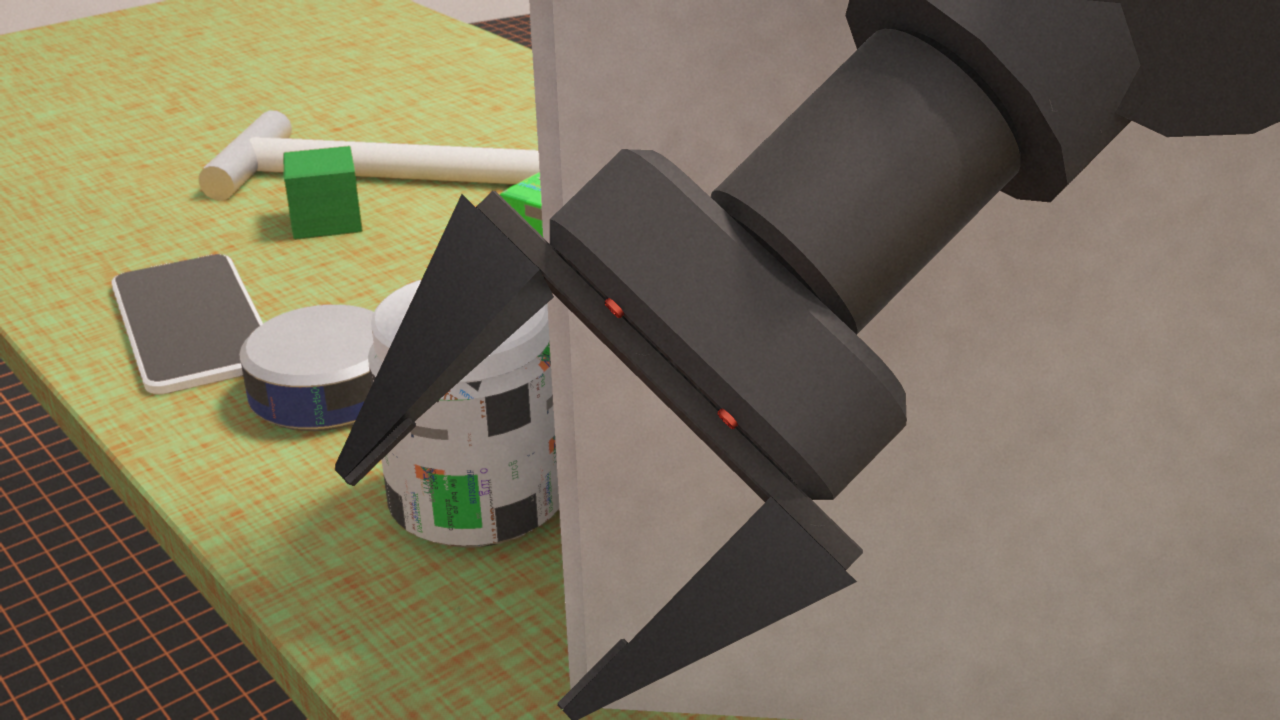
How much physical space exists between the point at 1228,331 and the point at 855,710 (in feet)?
0.682

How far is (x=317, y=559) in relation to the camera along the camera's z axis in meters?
0.660

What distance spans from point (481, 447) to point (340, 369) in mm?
143

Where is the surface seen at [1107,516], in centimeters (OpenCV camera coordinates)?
(16.6, 5.5, 50.2)

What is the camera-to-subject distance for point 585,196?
0.310 meters

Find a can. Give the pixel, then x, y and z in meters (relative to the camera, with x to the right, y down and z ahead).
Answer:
(309, 367), at (-0.173, 0.004, 0.743)

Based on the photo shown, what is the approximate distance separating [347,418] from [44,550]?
3.985ft

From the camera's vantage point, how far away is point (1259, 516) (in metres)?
0.496

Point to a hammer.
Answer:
(367, 158)

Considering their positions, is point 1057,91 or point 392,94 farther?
point 392,94

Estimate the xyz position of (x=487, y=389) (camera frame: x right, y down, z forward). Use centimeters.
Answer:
(-6.7, 1.3, 62.0)

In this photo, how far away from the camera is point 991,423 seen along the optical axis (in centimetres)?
48.7

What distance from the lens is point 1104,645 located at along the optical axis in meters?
0.532

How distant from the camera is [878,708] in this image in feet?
1.834

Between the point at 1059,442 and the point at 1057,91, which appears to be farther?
the point at 1059,442

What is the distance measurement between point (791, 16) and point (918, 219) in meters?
0.143

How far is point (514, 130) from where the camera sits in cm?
112.4

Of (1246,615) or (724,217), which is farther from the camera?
(1246,615)

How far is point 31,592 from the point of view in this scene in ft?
5.634
